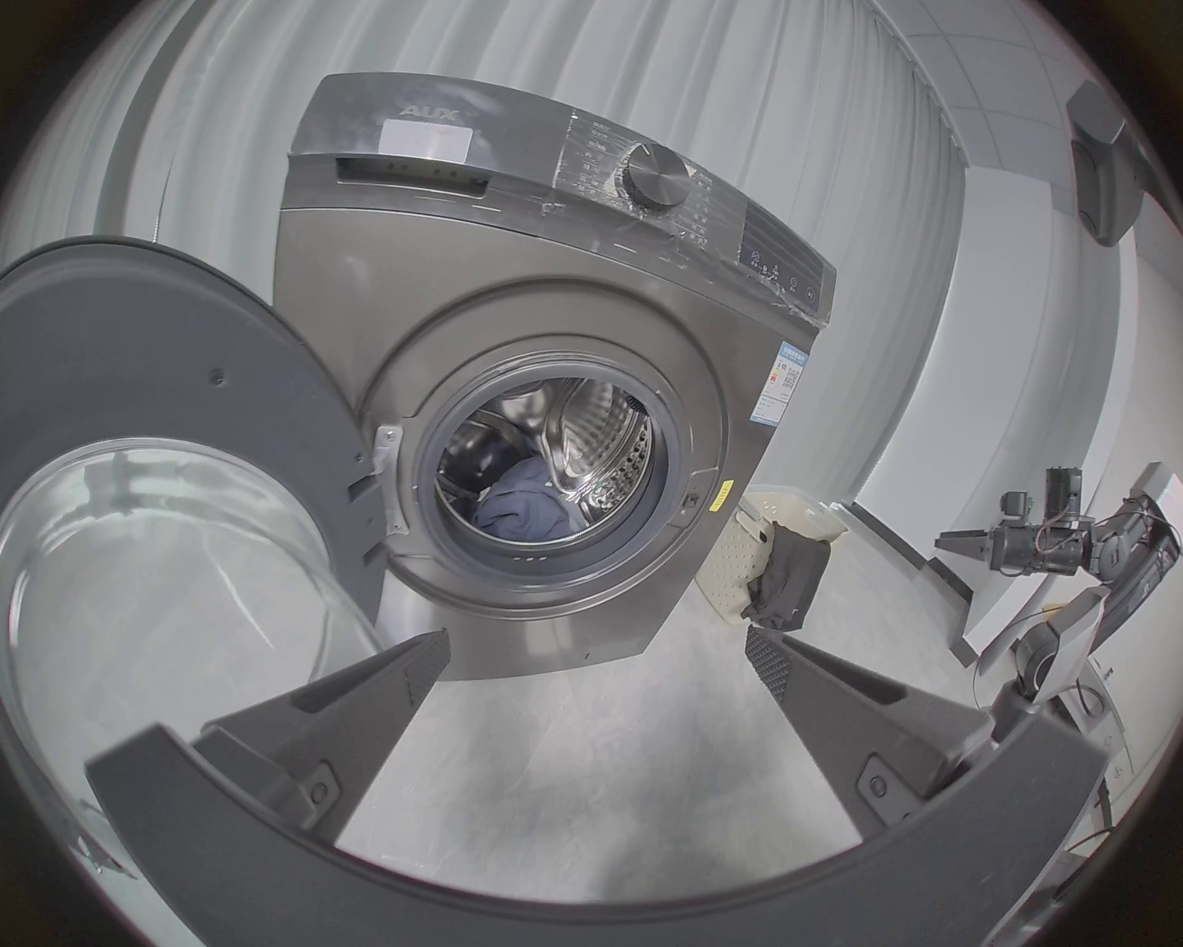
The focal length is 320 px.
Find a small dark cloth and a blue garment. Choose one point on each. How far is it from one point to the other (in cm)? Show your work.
Small dark cloth: pixel (782, 593), depth ≈ 68.4 cm
Blue garment: pixel (519, 508), depth ≈ 49.5 cm
Offset across the image ≈ 63.0 cm
Depth offset = 68.4 - 49.5 = 18.9 cm
Straight-line distance = √(offset across the image² + depth offset²) = √(63.0² + 18.9²) = 65.8 cm
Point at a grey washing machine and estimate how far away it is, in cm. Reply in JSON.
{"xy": [556, 320], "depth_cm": 26.9}
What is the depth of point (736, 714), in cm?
59.8
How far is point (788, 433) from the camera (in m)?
1.337
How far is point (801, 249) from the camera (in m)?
0.283
